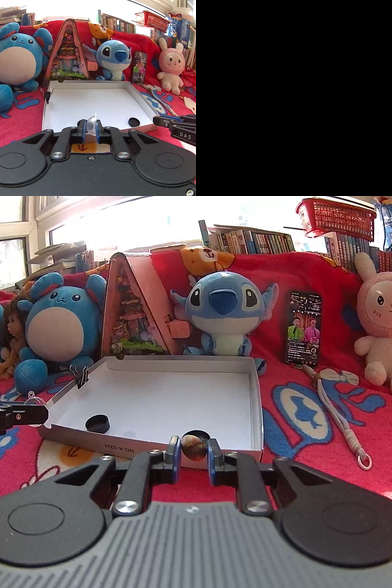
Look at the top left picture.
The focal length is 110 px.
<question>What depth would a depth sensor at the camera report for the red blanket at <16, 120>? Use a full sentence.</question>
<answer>The distance between the camera and the red blanket at <16, 120> comes out to 21.7 cm.</answer>
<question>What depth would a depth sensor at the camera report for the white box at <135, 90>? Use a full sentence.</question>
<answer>The distance between the camera and the white box at <135, 90> comes out to 39.1 cm.</answer>
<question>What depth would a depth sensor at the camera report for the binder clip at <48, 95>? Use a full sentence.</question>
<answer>The distance between the camera and the binder clip at <48, 95> comes out to 27.2 cm.</answer>
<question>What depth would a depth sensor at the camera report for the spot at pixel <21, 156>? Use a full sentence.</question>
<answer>The distance between the camera and the spot at pixel <21, 156> comes out to 4.8 cm.</answer>
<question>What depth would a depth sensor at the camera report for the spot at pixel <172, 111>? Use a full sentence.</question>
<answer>The distance between the camera and the spot at pixel <172, 111> comes out to 35.4 cm.</answer>
